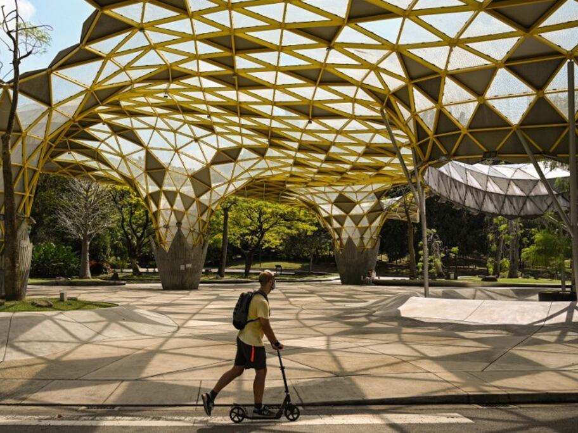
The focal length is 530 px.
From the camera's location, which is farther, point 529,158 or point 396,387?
point 529,158

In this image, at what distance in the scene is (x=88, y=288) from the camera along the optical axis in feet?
129

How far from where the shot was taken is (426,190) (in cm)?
3905

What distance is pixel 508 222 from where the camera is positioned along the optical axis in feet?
186

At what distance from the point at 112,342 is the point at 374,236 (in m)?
43.9

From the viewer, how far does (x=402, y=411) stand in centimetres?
838

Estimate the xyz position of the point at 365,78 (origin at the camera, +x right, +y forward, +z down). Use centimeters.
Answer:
(344, 2435, -624)

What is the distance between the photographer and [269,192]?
5768cm

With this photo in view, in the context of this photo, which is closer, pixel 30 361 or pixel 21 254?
pixel 30 361

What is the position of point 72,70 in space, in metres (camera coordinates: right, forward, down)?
(-10.21, 24.73, -6.89)

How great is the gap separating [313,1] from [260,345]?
47.1 ft

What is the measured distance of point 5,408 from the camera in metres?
8.33

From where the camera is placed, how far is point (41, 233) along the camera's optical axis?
6369 cm

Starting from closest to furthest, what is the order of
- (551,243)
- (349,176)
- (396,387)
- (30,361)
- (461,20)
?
(396,387) → (30,361) → (461,20) → (551,243) → (349,176)

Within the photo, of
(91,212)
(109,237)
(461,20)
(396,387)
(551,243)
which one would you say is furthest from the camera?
(109,237)

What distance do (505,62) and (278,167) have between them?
24.8 meters

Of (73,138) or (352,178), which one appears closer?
(73,138)

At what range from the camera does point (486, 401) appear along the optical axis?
351 inches

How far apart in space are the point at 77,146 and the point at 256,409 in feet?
115

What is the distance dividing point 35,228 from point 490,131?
54557 mm

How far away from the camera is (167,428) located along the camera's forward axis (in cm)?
733

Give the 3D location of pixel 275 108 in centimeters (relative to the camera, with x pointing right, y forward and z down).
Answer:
(-79, 3028, -613)

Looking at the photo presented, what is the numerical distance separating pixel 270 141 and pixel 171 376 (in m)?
27.9
